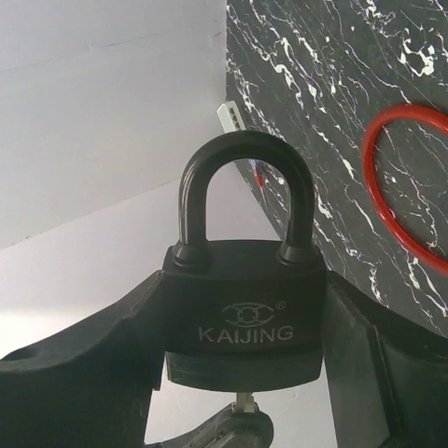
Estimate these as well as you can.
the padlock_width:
2 inches.
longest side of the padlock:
3 inches.
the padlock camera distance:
5 inches.
